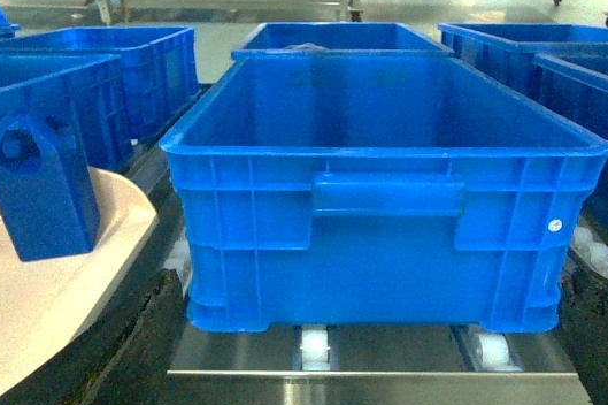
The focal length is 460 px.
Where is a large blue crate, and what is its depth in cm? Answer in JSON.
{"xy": [355, 188], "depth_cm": 30.8}
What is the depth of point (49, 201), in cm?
29.2
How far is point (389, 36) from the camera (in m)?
1.007
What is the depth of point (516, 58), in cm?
74.7
